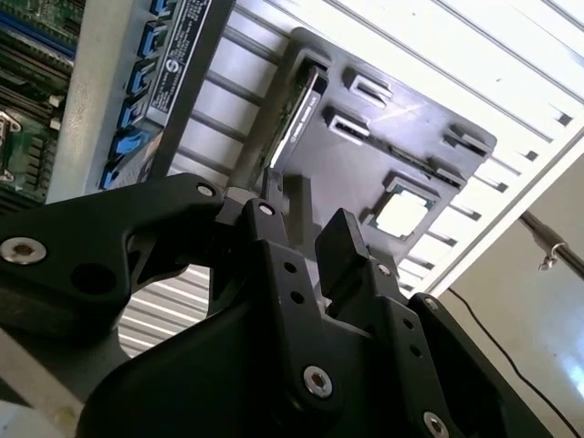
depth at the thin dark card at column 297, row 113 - 257 millimeters
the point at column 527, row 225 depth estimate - 574 millimeters
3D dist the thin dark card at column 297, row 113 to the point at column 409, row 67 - 127 millimeters
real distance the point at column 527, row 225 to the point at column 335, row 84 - 448 millimeters
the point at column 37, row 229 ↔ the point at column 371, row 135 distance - 306 millimeters
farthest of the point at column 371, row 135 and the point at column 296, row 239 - the point at column 371, row 135
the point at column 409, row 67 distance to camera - 314 millimeters
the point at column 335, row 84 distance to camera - 315 millimeters
